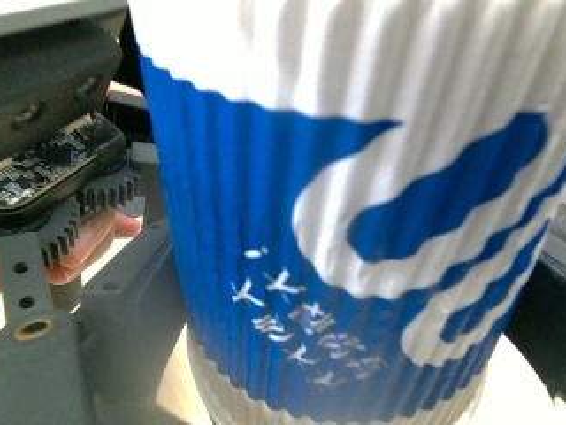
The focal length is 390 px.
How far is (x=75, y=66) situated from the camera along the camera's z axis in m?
0.107

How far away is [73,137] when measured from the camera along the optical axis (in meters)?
0.128

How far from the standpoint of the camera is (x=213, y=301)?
6.2 centimetres

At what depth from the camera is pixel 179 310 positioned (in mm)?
79

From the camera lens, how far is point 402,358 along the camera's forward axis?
0.060m

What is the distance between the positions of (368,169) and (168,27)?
27mm

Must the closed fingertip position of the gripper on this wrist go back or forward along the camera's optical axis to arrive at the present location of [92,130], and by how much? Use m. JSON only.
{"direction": "forward", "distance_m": 0.021}

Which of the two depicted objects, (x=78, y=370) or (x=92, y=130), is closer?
(x=78, y=370)

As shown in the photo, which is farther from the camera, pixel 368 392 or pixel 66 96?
pixel 66 96

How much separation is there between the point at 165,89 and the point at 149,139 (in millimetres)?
114

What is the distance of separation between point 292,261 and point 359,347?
0.061ft

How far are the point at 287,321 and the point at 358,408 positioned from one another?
0.022 m

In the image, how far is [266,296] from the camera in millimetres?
56

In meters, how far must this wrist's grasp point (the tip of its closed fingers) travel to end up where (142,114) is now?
0.091

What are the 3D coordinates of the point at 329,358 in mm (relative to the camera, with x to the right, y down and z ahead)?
(7, 23, 59)

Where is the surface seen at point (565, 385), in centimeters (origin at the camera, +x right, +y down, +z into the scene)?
(5.2, 3.2, 6.8)

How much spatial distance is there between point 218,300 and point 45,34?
0.092 metres

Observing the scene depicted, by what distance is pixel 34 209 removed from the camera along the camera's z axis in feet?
0.374

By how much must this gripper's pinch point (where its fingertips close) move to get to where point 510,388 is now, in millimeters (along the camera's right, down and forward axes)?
(205, 163, 246)

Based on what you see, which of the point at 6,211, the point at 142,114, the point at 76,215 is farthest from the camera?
the point at 142,114

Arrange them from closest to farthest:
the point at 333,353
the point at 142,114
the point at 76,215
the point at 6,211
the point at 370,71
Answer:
the point at 370,71 → the point at 333,353 → the point at 6,211 → the point at 76,215 → the point at 142,114

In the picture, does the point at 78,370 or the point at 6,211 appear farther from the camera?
the point at 6,211

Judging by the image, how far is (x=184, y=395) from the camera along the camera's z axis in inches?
14.41

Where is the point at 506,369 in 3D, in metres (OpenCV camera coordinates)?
(0.224, 0.157, 0.372)

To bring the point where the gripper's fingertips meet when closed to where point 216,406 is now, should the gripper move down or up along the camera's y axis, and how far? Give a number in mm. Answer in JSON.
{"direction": "down", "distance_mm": 33}

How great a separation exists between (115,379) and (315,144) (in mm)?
55

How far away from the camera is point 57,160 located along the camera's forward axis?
4.81 inches
